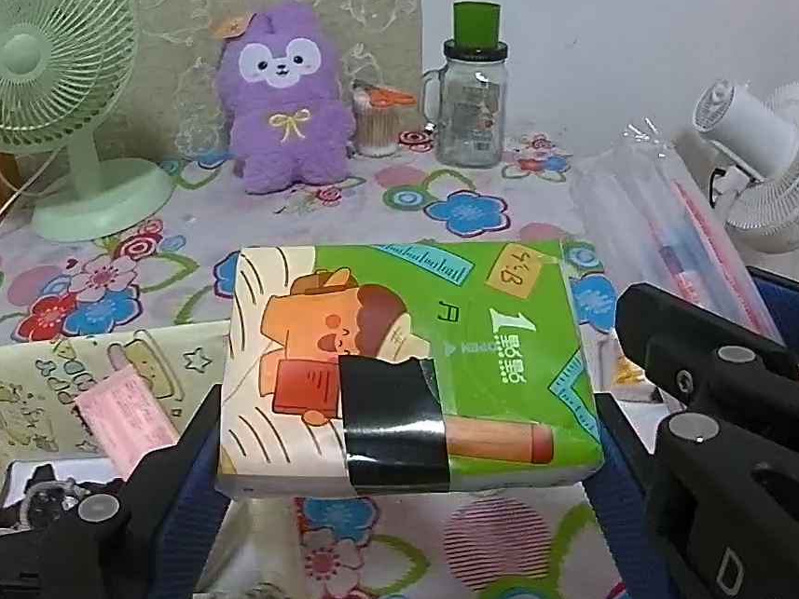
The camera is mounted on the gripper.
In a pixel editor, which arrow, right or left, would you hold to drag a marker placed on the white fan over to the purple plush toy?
left
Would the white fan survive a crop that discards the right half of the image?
no
